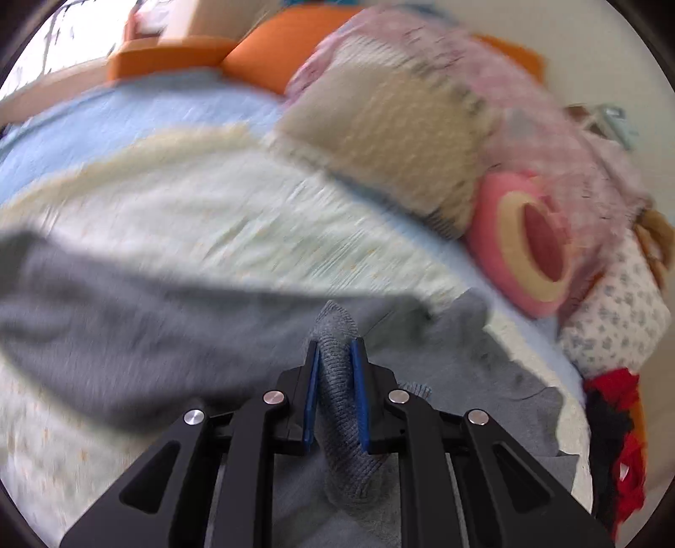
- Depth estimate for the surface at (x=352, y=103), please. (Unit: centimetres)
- 36.0 cm
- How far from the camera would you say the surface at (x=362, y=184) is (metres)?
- 0.437 m
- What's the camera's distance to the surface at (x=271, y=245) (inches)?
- 10.4 in
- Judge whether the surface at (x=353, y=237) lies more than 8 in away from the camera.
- yes
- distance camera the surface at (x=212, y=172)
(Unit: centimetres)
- 29.8 cm
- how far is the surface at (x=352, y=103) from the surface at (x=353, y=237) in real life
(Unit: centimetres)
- 24.4 cm
